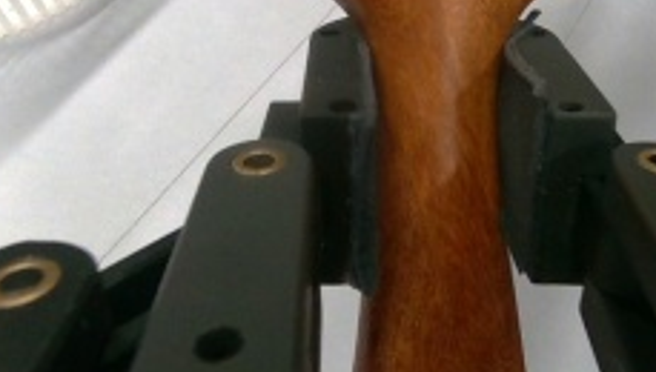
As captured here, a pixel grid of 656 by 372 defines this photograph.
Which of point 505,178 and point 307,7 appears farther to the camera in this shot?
point 307,7

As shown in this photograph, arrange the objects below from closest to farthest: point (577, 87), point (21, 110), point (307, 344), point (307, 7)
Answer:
point (307, 344), point (577, 87), point (21, 110), point (307, 7)

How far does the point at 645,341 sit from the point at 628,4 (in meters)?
0.25

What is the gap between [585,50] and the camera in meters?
0.26

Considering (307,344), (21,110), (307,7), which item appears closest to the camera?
(307,344)

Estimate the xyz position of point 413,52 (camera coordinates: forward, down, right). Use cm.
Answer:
(7.9, -1.7, 1.1)

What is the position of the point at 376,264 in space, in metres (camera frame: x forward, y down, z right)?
(0.083, 0.010, 0.007)

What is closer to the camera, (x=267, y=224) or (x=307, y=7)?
(x=267, y=224)

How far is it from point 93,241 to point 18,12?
0.305 feet

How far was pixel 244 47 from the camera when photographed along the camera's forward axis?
10.02 inches

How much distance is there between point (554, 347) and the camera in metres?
0.21

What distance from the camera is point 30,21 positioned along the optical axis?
0.24 m

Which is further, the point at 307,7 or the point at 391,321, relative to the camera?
the point at 307,7

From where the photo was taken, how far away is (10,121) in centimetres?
23.8

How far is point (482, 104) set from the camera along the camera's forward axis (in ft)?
0.27

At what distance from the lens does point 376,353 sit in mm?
83

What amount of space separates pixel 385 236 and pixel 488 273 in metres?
0.01

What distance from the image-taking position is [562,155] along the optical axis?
72 millimetres

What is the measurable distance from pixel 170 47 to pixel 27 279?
0.667ft

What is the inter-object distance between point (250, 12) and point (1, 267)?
21.4 centimetres

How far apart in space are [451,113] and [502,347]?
0.03 m

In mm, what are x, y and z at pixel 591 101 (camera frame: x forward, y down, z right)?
(73, -10, 32)

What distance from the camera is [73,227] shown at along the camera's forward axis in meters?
0.22
